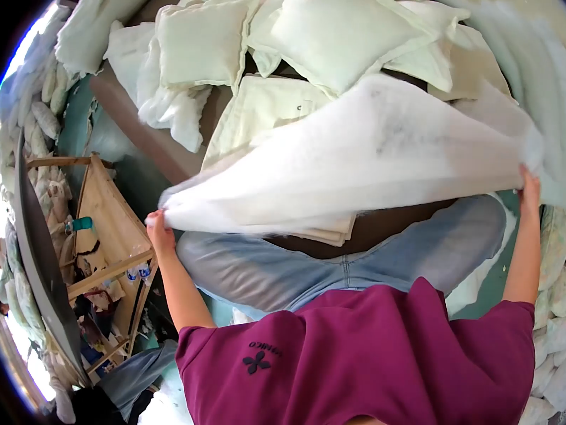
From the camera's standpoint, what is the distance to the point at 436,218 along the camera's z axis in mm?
448

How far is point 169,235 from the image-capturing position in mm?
490

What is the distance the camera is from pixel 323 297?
1.305ft

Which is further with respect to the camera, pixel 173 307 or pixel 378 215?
pixel 378 215

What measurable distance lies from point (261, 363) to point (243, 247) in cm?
32.5

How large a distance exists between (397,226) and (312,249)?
0.23 meters

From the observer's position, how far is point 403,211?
0.49 metres

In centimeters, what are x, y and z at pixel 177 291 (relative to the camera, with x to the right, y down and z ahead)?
(-24.4, 17.5, 42.9)

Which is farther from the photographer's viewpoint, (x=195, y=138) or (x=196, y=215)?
(x=195, y=138)

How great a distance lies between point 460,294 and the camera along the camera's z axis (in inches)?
30.65

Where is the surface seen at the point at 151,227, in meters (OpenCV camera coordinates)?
(-0.338, 0.036, 0.479)

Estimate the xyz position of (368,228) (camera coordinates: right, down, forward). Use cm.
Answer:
(21.8, 4.0, 52.3)

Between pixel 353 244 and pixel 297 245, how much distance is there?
0.15m

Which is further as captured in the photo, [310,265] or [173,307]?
[310,265]

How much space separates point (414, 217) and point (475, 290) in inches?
30.63

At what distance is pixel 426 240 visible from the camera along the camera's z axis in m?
0.43

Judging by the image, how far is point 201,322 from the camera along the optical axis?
40.3 centimetres

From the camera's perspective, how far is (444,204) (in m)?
0.45

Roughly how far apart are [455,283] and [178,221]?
0.69m

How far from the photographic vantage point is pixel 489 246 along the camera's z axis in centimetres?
33.7

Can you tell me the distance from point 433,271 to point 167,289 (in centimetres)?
61.2
